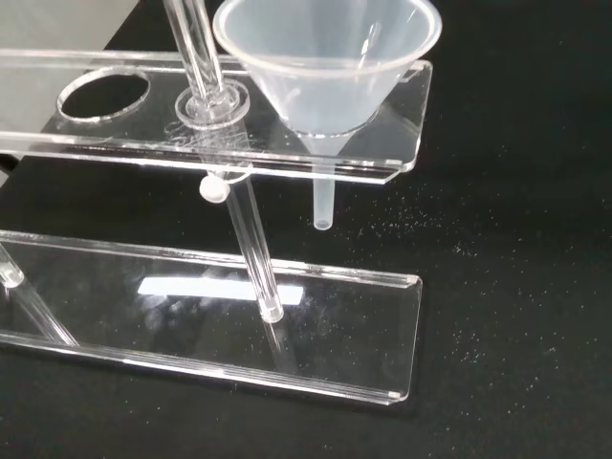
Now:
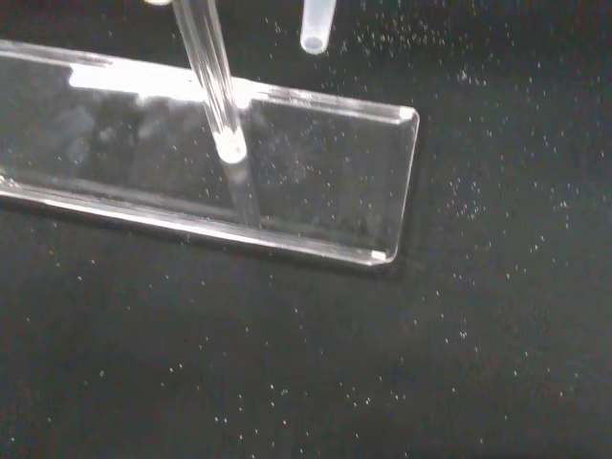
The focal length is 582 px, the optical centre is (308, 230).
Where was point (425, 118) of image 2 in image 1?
[427, 282]
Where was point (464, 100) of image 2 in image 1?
[460, 269]
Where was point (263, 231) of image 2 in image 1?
[297, 378]
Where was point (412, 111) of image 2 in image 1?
[417, 278]
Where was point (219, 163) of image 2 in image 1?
[262, 324]
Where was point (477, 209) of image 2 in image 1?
[478, 356]
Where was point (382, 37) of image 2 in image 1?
[391, 225]
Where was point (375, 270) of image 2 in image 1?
[392, 408]
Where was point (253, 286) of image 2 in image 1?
[289, 425]
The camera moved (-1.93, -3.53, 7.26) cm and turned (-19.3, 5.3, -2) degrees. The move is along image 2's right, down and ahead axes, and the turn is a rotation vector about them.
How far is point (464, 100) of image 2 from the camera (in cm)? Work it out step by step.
Match in image 1: (460, 269)
Lens distortion: small
With the camera's turn undone = (460, 269) rotated by (19.3, -5.3, 2) degrees = (409, 75)
Disparity in x = 409 - 464 = -55 px
Pixels from centre = 409 - 308 = 101 px
Depth = (focal length * move right - pixels from centre * move ahead) / disparity = (582 * (-1.93) - 101 * 7.26) / (-55) = (-1123.26 - 733.26) / (-55) = -1856.52 / (-55) = 33.8 cm
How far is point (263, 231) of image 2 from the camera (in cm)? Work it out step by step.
Match in image 1: (297, 378)
Lens distortion: small
With the camera's turn undone = (297, 378) rotated by (19.3, -5.3, 2) degrees = (242, 178)
Disparity in y = 178 - 231 = -53 px
Pixels from centre = 178 - 230 = -52 px
Depth = (focal length * move down - pixels from centre * move ahead) / disparity = (582 * (-3.53) - (-52) * 7.26) / (-53) = (-2054.46 - (-377.52)) / (-53) = -1676.94 / (-53) = 31.6 cm
